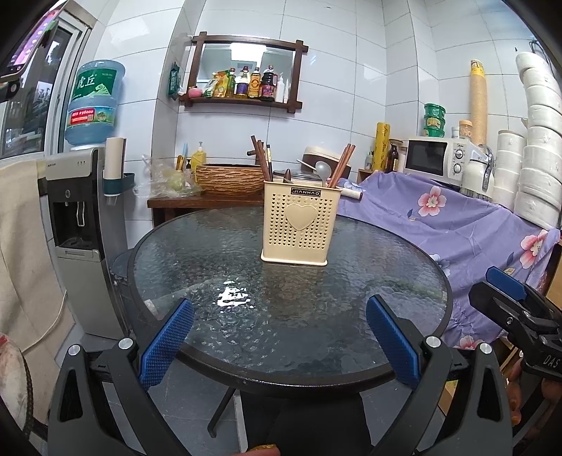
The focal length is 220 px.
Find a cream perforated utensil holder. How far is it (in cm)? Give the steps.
Location: (300, 225)
Opposite edges: (297, 264), (303, 184)
Span in the image = √((303 − 297)² + (264 − 184)²) = 80 px
Physical span ≈ 15.4 cm
Distance = focal length × physical span / span in the image = 220 × 15.4 / 80 = 42.4 cm
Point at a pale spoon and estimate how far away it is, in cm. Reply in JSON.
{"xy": [322, 171], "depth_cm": 41.5}
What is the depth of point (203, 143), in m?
1.194
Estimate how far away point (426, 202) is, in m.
0.837
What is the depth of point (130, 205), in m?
0.866
